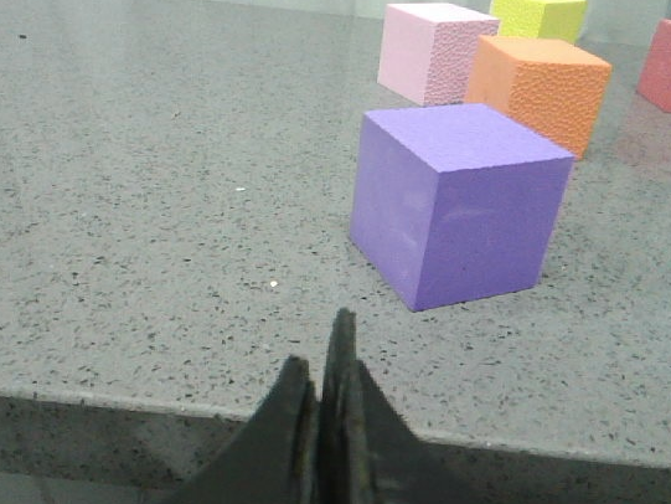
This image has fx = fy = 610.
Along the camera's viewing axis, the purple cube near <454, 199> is 8.4 inches out.
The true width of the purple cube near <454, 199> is 3.3 inches.
